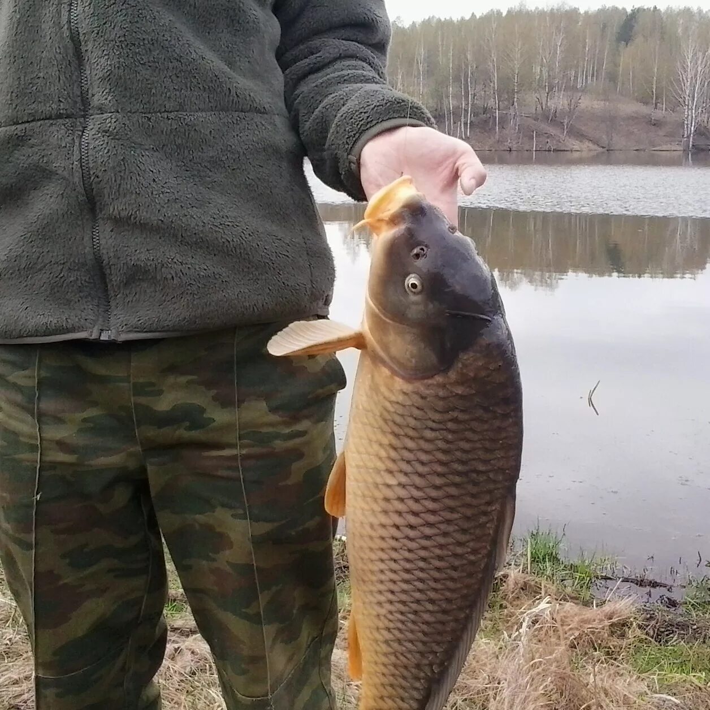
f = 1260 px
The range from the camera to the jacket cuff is 145cm.
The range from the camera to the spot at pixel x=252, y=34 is 156cm.
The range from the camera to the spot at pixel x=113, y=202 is 148cm.
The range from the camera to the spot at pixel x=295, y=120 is 161cm.
